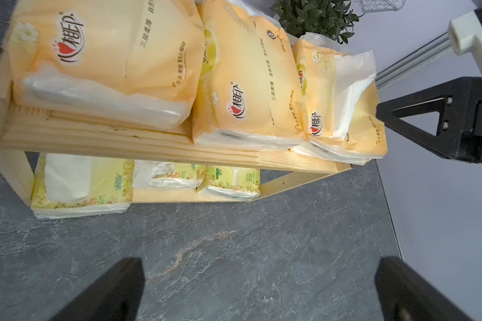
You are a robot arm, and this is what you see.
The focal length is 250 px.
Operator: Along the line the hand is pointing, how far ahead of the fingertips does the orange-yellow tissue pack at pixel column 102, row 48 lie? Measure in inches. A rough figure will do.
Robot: 4 in
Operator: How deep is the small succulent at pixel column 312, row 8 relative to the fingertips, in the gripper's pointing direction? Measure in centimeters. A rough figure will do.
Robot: 41 cm
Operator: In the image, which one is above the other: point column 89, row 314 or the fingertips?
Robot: The fingertips
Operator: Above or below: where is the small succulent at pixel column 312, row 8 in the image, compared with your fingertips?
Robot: Above
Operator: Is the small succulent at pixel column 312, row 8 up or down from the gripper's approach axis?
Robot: Up
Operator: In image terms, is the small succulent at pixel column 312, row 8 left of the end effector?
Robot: No
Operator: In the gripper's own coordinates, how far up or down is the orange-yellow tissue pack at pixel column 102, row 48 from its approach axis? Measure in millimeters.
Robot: Up 62 mm
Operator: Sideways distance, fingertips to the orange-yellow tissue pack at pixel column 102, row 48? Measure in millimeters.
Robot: Left 90 mm
